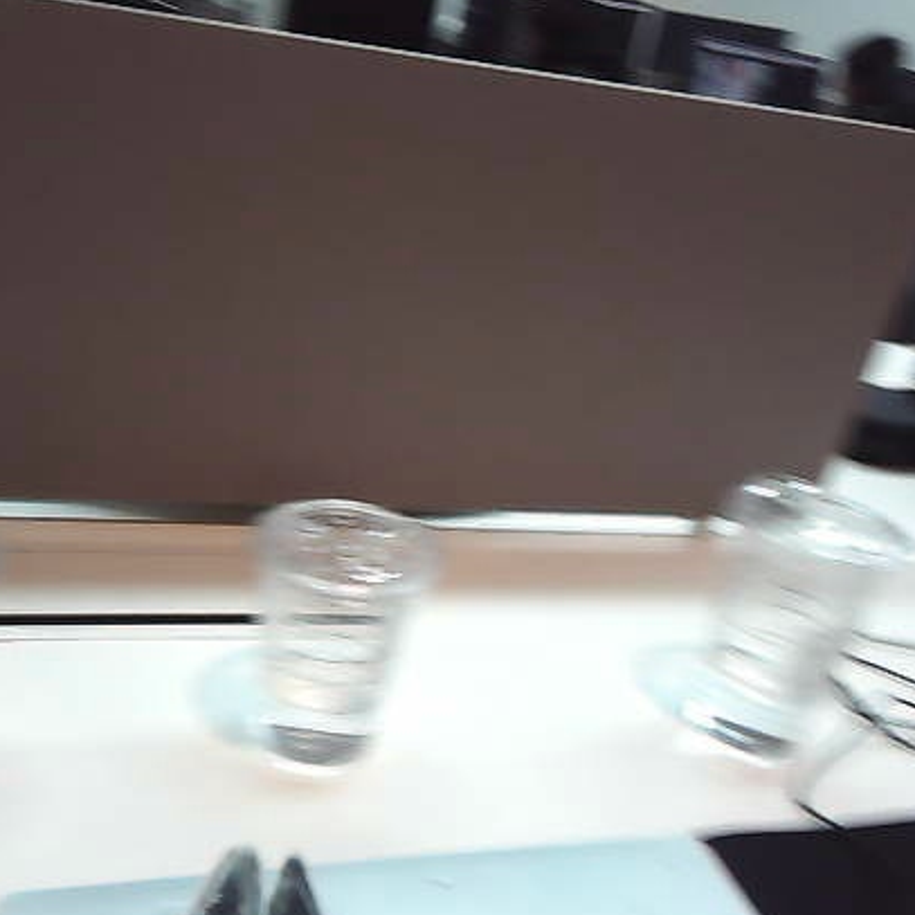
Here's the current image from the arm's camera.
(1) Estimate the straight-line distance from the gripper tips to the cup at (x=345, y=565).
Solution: 393 millimetres
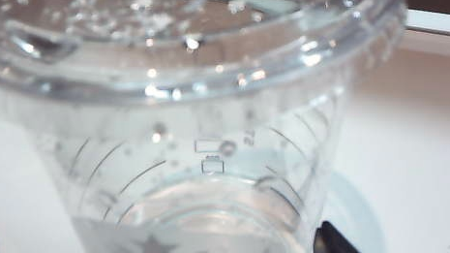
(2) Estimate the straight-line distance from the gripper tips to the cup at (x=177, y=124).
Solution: 178 millimetres
